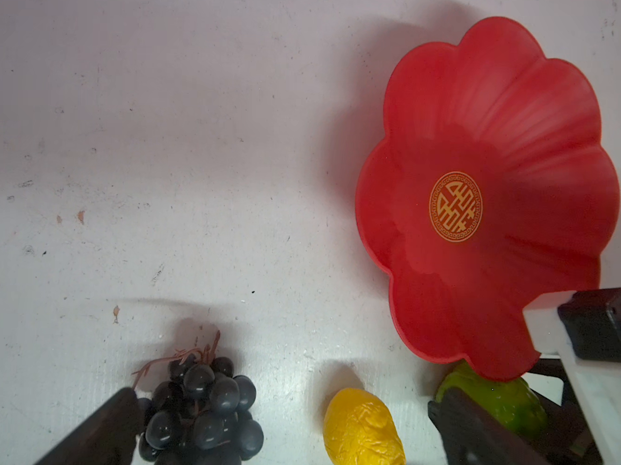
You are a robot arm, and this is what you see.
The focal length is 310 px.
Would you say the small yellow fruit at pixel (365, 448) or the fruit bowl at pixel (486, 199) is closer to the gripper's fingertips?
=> the small yellow fruit
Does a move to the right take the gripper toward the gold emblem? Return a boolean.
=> true
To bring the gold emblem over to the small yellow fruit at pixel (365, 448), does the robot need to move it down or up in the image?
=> down
